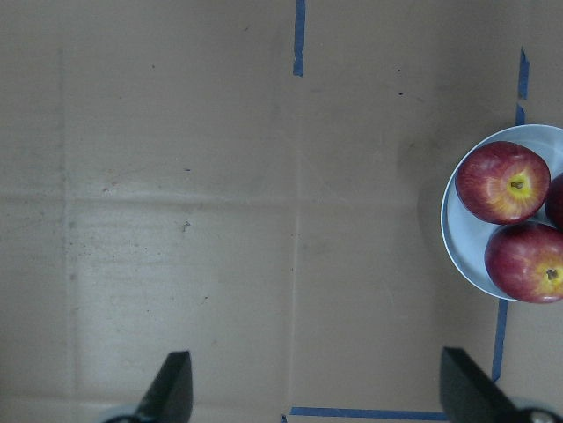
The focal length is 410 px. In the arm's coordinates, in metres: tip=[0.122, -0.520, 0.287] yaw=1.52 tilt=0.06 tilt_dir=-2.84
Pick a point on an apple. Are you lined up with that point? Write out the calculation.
Apple: at (503, 180)
Spot straight below the gripper: (300, 254)
Gap right in the picture ≈ 0.180 m
Gap up in the picture ≈ 0.075 m
Picture right, in the arm's axes = (cos(yaw), sin(yaw)) = (cos(1.52), sin(1.52)) = (0.051, 0.999)
Picture up, in the arm's axes = (-sin(yaw), cos(yaw)) = (-0.999, 0.051)
Move = gap right × picture right + gap up × picture up = 0.180 × (0.051, 0.999) + 0.075 × (-0.999, 0.051) = (-0.066, 0.184) m
Target = tip + move = (0.122, -0.520) + (-0.066, 0.184) = (0.056, -0.336) m
Length of the move = √((-0.066)² + 0.184²) = 0.195 m
Lined up (within 0.02 m)? 0.195 ≥ 0.02, so no
